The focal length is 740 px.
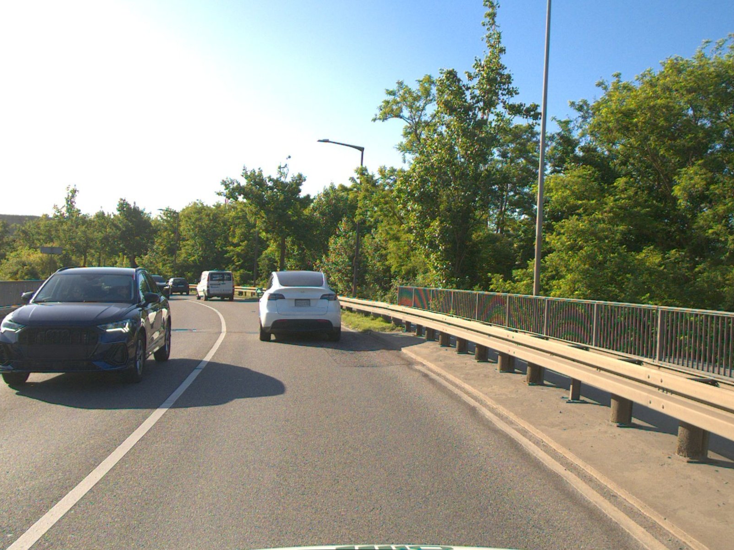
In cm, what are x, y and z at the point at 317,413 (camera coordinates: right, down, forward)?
(-55, 146, 818)

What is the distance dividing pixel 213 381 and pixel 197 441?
3831mm

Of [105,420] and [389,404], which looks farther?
[389,404]

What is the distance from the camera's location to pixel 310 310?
53.8ft

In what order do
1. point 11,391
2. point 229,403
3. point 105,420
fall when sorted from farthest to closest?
point 11,391 > point 229,403 > point 105,420

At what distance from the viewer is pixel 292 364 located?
12.4 m

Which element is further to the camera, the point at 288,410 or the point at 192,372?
the point at 192,372

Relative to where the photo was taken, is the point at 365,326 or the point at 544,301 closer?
the point at 544,301

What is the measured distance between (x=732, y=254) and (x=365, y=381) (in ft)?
36.9

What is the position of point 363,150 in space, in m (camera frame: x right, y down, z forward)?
(-0.23, -6.79, 42.37)

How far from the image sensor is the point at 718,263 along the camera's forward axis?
62.0ft

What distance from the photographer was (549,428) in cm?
706

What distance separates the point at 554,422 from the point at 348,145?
36.0 metres

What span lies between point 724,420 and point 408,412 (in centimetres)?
375

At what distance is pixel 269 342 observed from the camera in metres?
17.0

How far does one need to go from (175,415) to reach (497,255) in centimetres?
2766

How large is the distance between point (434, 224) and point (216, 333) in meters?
8.97

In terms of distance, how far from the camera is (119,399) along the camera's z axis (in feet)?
29.7

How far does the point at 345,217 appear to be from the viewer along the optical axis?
2299 inches

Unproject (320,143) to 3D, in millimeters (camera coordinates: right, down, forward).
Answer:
(-2634, -7075, 41573)

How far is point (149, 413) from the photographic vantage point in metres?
8.03

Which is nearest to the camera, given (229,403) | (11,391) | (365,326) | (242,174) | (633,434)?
(633,434)

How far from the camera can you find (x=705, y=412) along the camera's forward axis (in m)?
5.26
